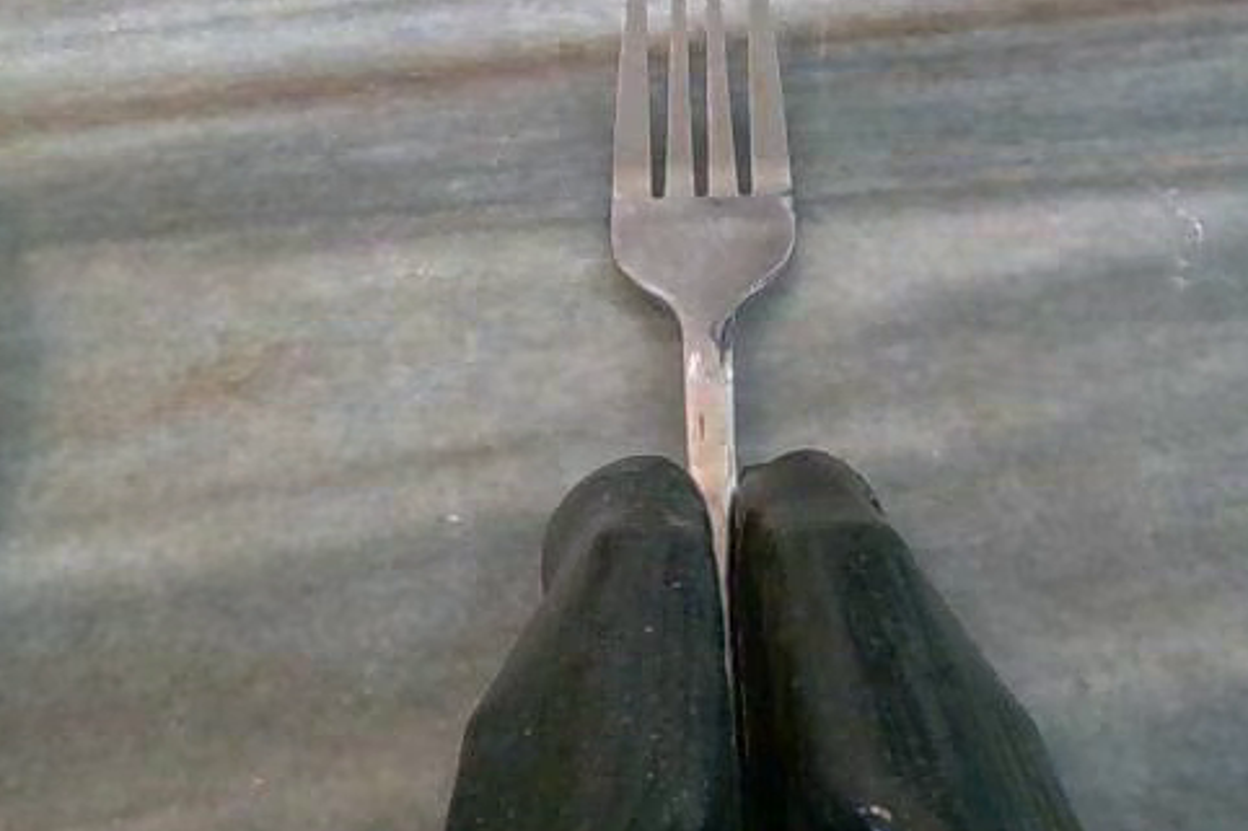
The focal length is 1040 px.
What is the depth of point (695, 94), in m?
0.152
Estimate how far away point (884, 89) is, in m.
0.152
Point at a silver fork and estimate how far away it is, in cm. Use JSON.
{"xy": [702, 252], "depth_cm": 13.4}
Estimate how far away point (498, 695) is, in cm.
7.2
